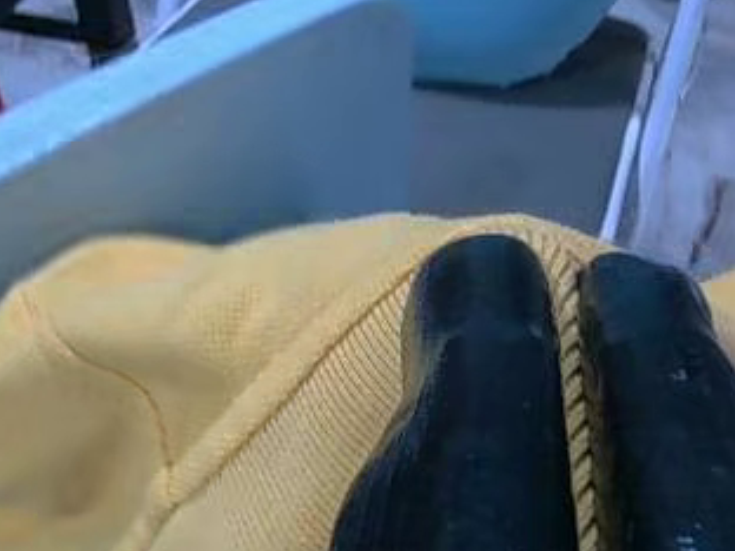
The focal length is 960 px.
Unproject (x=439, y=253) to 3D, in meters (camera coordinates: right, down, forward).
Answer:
(0.007, -0.002, 0.096)

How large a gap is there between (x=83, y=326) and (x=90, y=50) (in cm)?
88.5

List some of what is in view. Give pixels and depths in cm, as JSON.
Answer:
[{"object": "pale blue flat panel", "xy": [133, 163], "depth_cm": 34.1}]

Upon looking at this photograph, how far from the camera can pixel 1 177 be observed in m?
0.305

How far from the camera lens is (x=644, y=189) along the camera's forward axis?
76.1 centimetres

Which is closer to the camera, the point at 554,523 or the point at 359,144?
the point at 554,523

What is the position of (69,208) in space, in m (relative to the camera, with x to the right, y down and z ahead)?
(-0.096, -0.022, 0.327)

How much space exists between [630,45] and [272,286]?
28.07 inches

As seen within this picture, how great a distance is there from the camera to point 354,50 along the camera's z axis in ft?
1.331

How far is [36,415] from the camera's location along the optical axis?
19.9 centimetres

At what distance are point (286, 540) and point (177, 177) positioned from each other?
0.846 ft

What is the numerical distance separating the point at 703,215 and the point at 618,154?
586 mm

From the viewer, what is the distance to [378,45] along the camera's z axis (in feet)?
1.364

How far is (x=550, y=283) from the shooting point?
3.87 inches

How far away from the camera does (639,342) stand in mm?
75

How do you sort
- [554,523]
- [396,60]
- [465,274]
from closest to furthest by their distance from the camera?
[554,523] < [465,274] < [396,60]

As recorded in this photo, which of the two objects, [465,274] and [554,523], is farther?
[465,274]

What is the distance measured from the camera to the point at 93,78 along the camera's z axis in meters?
0.341
